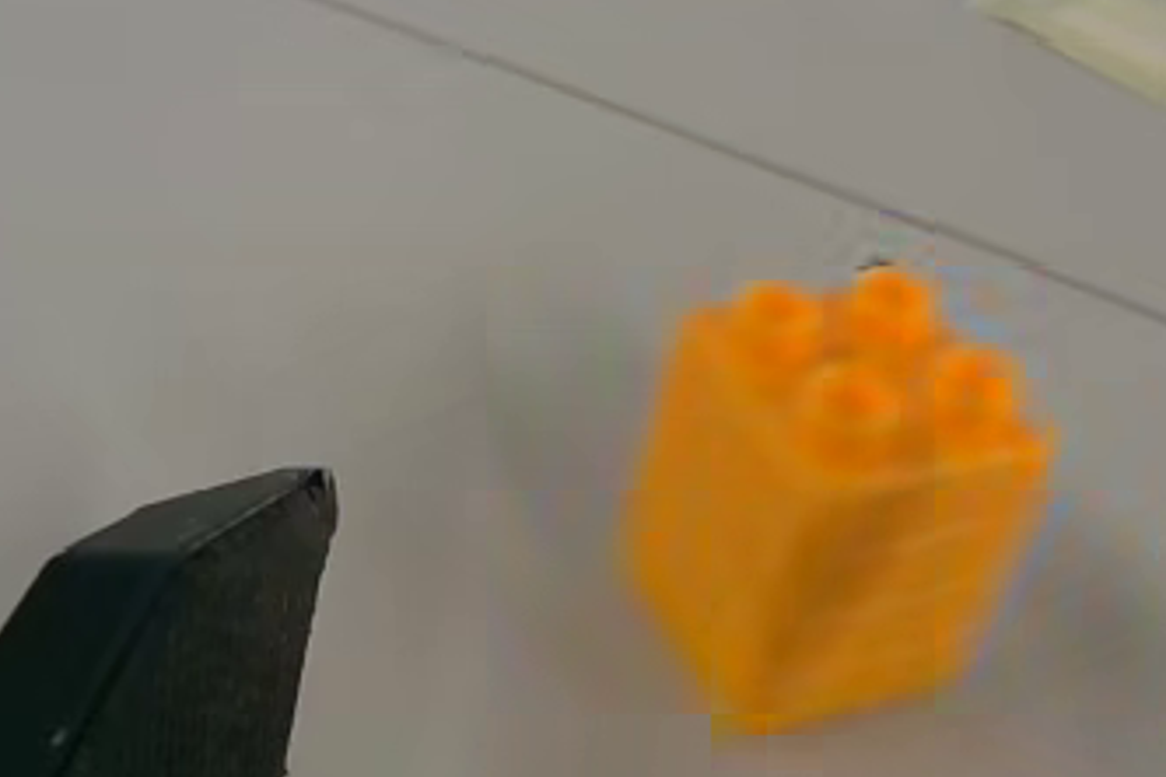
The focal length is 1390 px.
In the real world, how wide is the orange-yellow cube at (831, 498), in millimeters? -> It's about 51 mm across.
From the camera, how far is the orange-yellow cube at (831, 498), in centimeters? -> About 14.0 cm.
